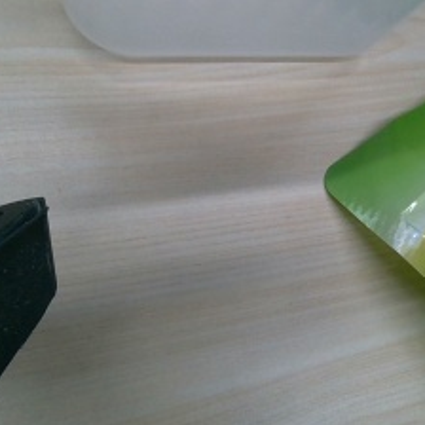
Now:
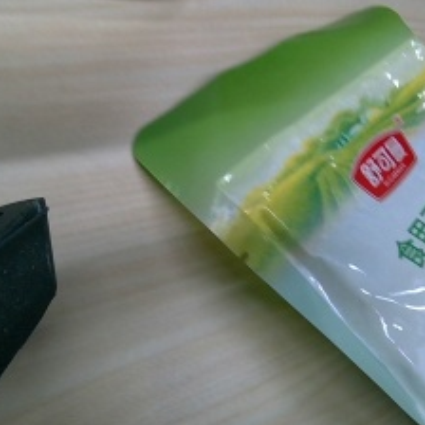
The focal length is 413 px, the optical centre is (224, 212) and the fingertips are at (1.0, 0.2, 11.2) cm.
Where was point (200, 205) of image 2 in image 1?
[386, 231]
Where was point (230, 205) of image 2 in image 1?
[414, 232]
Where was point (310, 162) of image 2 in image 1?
out of view
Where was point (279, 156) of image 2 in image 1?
out of view
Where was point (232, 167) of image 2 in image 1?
[413, 200]
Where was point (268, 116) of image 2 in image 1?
out of view
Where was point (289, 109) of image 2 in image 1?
out of view
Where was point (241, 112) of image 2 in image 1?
[417, 152]
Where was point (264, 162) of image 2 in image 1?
out of view
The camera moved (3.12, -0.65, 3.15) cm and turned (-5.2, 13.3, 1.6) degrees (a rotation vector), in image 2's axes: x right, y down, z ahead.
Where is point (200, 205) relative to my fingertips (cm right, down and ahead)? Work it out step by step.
In image 1: (386, 231)
Lens distortion: small
Without the rotation = (386, 231) rotated by (5.2, -13.3, -1.6) degrees = (283, 190)
Parallax in x = 283 - 200 = 83 px
Pixels from centre = 283 - 224 = 59 px
Depth = (focal length * move right - pixels from centre * move ahead) / parallax = (413 * 3.12 - 59 * 3.15) / 83 = (1288.56 - 185.85) / 83 = 1102.71 / 83 = 13.3 cm
Right of the camera = (x - centre x) * depth / focal length = (200 - 224) * 13.3 / 413 = -0.8 cm
Down from the camera = (y - centre y) * depth / focal length = (205 - 212) * 13.3 / 413 = -0.2 cm
Offset = (right, down, depth) - fingertips = (-0.8, -0.2, 13.3) - (1.0, 0.2, 11.2) = (-1.8, -0.4, 2.1) cm
Between the fingers? no
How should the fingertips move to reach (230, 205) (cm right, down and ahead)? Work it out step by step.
In image 1: (414, 232)
Lens distortion: small
Without the rotation = (414, 232) rotated by (5.2, -13.3, -1.6) degrees = (307, 191)
Parallax in x = 307 - 230 = 77 px
Pixels from centre = 307 - 224 = 83 px
Depth = (focal length * move right - pixels from centre * move ahead) / parallax = (413 * 3.12 - 83 * 3.15) / 77 = (1288.56 - 261.45) / 77 = 1027.11 / 77 = 13.3 cm
Right of the camera = (x - centre x) * depth / focal length = (230 - 224) * 13.3 / 413 = 0.2 cm
Down from the camera = (y - centre y) * depth / focal length = (205 - 212) * 13.3 / 413 = -0.2 cm
Offset = (right, down, depth) - fingertips = (0.2, -0.2, 13.3) - (1.0, 0.2, 11.2) = (-0.8, -0.4, 2.1) cm
Between the fingers? no
